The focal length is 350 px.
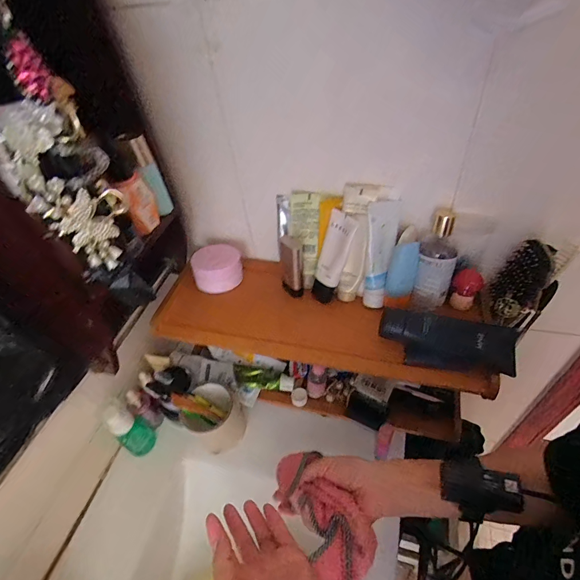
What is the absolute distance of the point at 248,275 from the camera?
614 mm

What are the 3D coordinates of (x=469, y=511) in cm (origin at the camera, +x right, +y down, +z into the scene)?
(17.3, 21.4, 32.5)

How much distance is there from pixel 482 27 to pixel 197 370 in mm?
581

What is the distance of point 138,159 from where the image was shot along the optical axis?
45.0 cm

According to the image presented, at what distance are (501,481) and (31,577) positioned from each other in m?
0.58

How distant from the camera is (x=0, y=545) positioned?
43.5 centimetres

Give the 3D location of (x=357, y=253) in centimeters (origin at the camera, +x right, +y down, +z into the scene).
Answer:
(9.7, -5.0, 50.8)

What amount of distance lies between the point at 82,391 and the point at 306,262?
15.66 inches

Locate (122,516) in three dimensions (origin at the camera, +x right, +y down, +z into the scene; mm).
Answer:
(-258, 351, 530)

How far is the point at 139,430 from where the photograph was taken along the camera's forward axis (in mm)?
567

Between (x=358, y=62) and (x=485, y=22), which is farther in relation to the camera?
(x=358, y=62)

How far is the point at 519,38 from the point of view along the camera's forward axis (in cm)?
32.0

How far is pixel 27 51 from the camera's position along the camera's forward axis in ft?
0.79

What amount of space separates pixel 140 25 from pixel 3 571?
0.68 m

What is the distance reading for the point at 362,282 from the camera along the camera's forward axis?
521 millimetres

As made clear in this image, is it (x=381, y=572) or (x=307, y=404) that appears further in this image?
(x=381, y=572)

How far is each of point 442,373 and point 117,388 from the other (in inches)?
19.27

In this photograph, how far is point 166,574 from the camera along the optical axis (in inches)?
20.35

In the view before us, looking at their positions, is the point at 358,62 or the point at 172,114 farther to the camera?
the point at 172,114

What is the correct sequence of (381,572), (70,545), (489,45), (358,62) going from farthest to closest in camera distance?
(381,572), (70,545), (358,62), (489,45)

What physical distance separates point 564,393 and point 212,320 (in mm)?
660

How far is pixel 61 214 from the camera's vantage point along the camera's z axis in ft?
0.98

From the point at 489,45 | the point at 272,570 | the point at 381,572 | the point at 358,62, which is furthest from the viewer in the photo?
the point at 381,572
